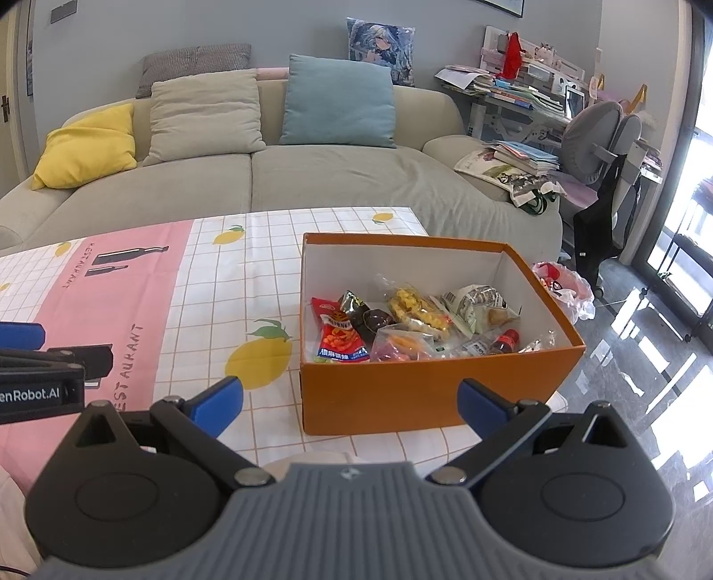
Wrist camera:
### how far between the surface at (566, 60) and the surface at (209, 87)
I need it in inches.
roughly 80.3 in

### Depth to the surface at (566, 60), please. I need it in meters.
roughly 1.351 m

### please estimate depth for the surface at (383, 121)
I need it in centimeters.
roughly 117.5 cm

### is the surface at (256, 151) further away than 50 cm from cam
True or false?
true

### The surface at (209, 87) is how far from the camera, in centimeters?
roughly 99.5 cm

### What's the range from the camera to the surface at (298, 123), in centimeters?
roughly 113.8 cm

